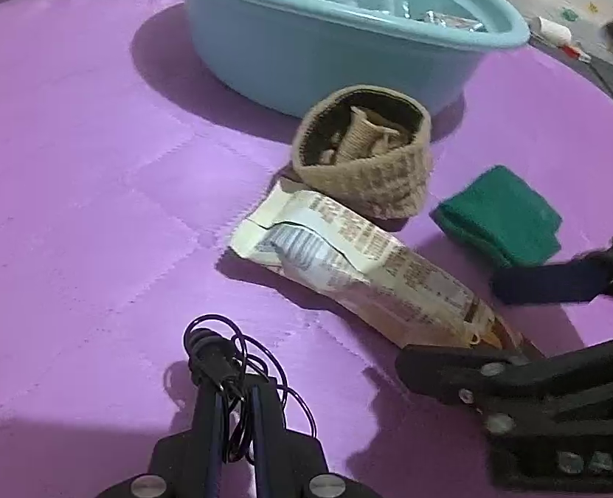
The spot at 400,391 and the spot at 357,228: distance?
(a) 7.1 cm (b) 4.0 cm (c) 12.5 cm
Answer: (a)
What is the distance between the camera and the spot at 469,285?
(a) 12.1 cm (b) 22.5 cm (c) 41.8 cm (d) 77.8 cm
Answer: (b)
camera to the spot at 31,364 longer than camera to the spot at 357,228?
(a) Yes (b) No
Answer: (b)
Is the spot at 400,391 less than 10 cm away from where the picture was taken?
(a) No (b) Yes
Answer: (a)
